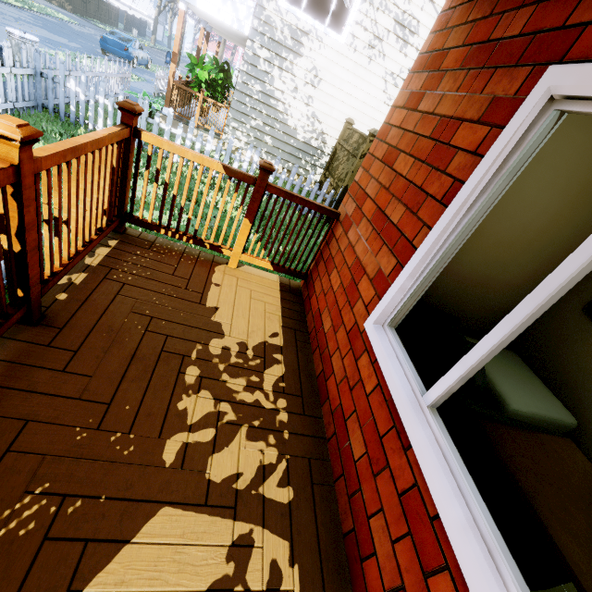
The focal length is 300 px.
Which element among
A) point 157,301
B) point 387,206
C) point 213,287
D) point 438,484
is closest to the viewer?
point 438,484

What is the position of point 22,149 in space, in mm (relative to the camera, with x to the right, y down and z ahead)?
(-1135, -609, 1229)

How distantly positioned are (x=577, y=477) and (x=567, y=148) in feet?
9.21

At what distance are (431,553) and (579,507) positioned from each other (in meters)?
0.70

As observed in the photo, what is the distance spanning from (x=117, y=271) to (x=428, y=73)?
272 cm

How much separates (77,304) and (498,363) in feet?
12.0

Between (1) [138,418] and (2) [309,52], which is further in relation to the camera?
(2) [309,52]

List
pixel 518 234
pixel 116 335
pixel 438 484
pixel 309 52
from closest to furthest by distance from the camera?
pixel 438 484 < pixel 116 335 < pixel 518 234 < pixel 309 52

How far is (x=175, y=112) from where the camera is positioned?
921cm

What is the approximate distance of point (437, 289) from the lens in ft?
11.6

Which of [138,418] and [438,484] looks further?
[138,418]

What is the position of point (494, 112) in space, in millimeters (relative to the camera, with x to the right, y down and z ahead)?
(925, -856, 1380)

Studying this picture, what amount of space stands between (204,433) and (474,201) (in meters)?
1.79

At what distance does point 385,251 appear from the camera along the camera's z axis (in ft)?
6.30

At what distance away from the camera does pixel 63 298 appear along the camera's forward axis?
1951mm

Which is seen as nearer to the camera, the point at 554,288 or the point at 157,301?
the point at 554,288

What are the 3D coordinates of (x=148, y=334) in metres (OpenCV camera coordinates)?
(-1.00, 0.26, 2.00)

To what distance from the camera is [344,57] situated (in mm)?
8633

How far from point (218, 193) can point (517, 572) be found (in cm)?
670

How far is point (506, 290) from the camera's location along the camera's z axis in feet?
11.9

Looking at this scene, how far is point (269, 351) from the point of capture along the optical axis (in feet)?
7.68

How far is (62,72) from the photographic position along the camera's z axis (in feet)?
19.8

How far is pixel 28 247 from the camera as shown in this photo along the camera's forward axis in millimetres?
1463
